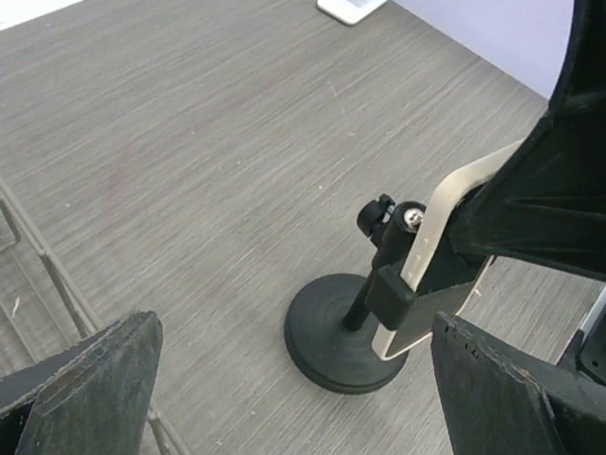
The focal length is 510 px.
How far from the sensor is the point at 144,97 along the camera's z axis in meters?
0.582

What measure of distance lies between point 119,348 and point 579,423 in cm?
9.2

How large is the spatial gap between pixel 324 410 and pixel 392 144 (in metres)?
0.329

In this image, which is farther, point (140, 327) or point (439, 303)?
point (439, 303)

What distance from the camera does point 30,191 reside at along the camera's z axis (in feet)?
1.583

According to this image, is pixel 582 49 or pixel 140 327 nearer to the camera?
pixel 140 327

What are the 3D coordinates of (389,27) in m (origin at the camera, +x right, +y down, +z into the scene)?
(0.125, -0.287, 0.749)

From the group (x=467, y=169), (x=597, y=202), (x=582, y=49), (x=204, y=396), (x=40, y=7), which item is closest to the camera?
(x=582, y=49)

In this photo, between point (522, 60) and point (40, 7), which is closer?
point (40, 7)

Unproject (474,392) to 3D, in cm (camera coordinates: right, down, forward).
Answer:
(3.8, 3.7, 11.0)

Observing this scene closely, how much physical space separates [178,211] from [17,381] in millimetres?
416

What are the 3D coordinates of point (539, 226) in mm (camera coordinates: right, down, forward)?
(90, 0, 192)

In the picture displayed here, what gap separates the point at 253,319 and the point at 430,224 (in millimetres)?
246

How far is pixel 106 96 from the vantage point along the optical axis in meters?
0.573

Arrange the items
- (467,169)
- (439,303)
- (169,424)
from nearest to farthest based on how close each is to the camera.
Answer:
(467,169), (439,303), (169,424)

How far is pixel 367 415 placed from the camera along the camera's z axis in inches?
15.99

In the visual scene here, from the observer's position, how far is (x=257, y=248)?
1.595ft

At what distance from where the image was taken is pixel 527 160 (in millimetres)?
184

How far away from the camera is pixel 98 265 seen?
0.448 metres

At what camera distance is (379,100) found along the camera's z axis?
0.647 m

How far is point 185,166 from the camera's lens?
0.532 metres

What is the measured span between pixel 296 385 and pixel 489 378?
0.328 m

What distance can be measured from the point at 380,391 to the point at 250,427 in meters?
0.114
